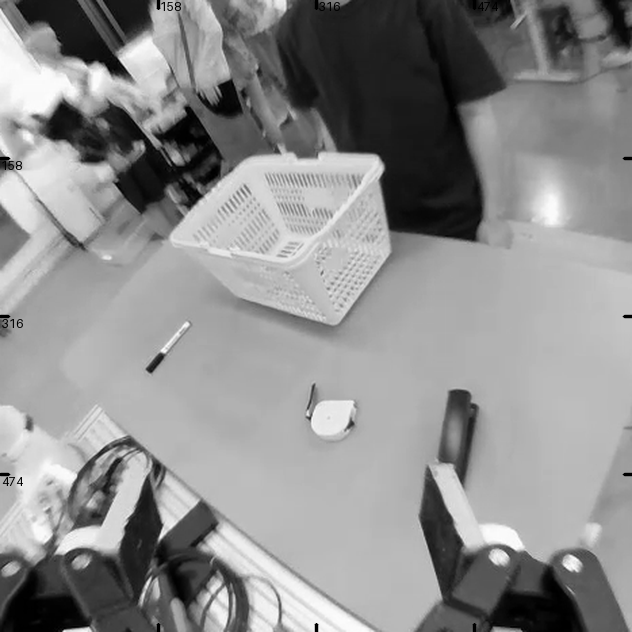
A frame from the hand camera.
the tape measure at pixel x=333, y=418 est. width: 6.3 cm.
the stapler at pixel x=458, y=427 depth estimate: 54.3 cm.
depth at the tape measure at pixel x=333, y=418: 67.0 cm.
